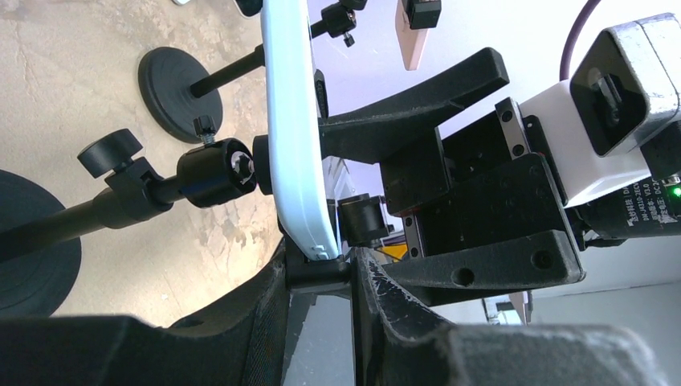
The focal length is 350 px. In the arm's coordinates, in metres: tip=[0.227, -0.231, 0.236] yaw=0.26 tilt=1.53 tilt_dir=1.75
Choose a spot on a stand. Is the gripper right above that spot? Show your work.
Stand: pixel (178, 86)
Spot straight below the gripper: (23, 324)
Gap right in the image ~ 0.011 m
Gap up in the image ~ 0.260 m
Image right, in the arm's axes = (cos(yaw), sin(yaw)) = (cos(0.26), sin(0.26)) = (0.966, 0.257)
Image up, in the arm's axes = (-sin(yaw), cos(yaw)) = (-0.257, 0.966)
Move = gap right * image right + gap up * image up = 0.011 * (0.966, 0.257) + 0.260 * (-0.257, 0.966) = (-0.056, 0.254) m
Goal = tip + move = (0.227, -0.231) + (-0.056, 0.254) = (0.171, 0.023) m
Distance to move = sqrt((-0.056)**2 + 0.254**2) = 0.260 m
Lined up (within 0.02 m)? 0.260 >= 0.02, so no
